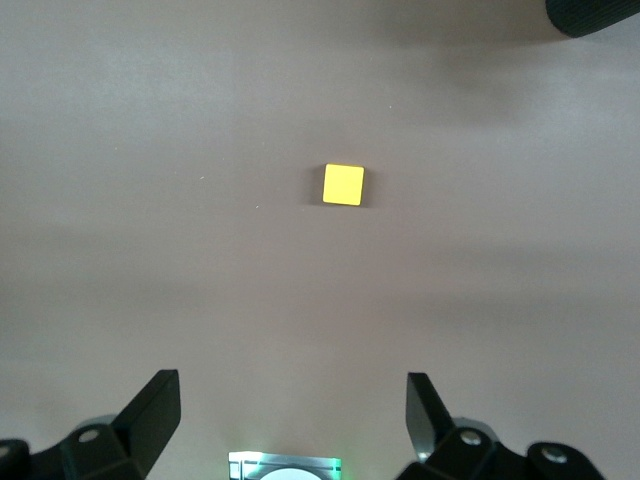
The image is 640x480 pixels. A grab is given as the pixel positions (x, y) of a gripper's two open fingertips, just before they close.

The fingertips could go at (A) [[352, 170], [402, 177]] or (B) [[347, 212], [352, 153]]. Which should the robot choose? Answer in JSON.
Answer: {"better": "B", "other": "finger_hits_object"}

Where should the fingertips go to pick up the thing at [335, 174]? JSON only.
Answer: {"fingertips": [[318, 180], [367, 185]]}

